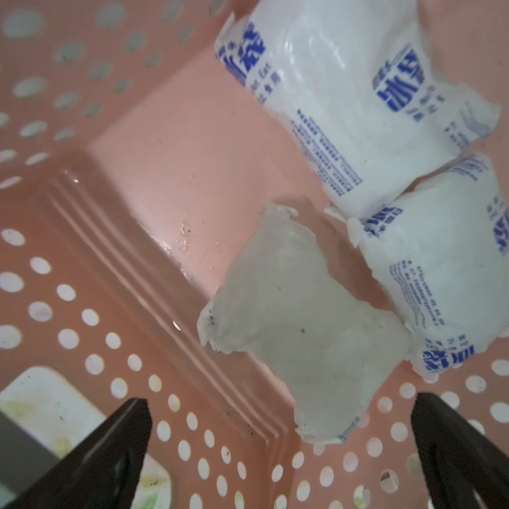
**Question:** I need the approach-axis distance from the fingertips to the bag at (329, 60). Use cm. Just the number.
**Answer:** 5.4

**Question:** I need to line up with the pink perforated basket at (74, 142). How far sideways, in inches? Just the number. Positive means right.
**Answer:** -3.5

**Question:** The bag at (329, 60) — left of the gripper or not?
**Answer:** no

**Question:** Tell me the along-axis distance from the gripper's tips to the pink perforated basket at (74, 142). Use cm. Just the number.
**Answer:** 6.6

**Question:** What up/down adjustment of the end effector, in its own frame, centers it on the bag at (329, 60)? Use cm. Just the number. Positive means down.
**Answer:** -9.8

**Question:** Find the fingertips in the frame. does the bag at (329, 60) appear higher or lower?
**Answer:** higher

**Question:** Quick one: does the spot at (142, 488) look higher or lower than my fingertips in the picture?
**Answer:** lower

